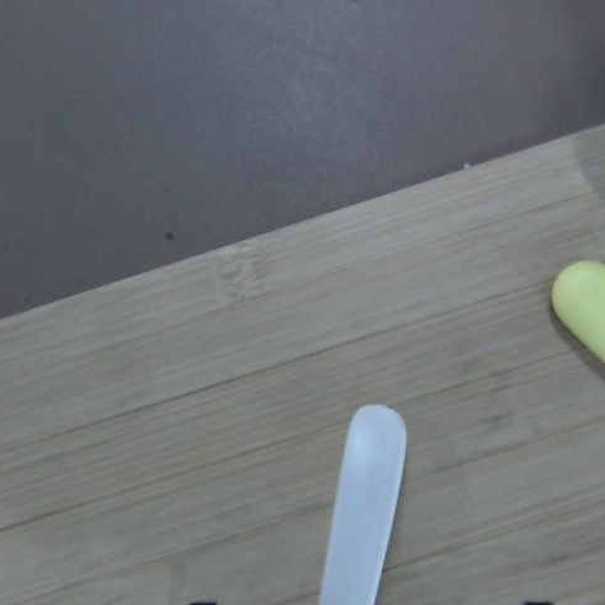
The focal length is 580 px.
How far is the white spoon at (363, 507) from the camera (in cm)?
16.7
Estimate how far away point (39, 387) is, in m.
0.184
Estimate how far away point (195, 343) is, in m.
0.183
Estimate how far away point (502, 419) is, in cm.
17.5
